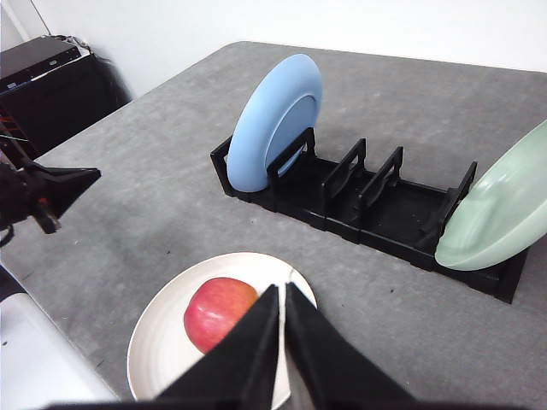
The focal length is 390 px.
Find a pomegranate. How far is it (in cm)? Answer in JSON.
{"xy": [220, 312], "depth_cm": 37.3}
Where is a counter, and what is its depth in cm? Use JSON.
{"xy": [155, 171], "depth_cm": 69.1}
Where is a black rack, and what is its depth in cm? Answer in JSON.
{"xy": [376, 214], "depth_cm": 49.9}
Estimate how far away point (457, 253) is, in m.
0.396
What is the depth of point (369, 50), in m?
0.858
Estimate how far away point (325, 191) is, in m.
0.467
